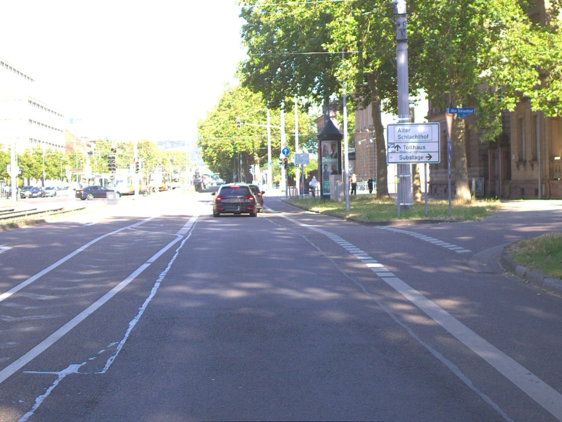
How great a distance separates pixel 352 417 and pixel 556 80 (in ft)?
156

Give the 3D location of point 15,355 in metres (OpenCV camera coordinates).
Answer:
(-2.30, 1.24, 10.45)

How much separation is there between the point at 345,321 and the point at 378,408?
460 centimetres

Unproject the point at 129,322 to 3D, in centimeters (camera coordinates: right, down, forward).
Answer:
(-159, 117, 1266)

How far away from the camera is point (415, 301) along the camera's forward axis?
14.9 meters

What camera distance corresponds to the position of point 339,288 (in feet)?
53.3

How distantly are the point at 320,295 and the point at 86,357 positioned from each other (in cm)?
569

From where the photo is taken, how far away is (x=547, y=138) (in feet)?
184

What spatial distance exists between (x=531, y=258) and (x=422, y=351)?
8.16 meters

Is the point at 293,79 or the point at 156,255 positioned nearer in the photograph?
the point at 156,255

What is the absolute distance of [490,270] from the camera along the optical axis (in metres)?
18.7

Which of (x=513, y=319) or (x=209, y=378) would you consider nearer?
(x=209, y=378)

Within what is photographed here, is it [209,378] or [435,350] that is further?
[435,350]

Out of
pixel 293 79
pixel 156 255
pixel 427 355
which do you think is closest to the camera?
pixel 427 355

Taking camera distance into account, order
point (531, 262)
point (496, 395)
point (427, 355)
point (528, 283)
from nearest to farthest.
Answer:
point (496, 395), point (427, 355), point (528, 283), point (531, 262)

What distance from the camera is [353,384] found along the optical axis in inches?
360

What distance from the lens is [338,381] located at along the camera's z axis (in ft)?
30.6

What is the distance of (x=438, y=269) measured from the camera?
18825 mm

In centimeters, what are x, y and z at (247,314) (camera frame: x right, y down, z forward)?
(-38, 115, 1344)

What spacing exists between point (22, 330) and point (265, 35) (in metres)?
51.0

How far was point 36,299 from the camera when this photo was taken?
1494 centimetres

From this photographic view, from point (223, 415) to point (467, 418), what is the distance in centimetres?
162

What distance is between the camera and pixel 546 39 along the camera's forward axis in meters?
43.9
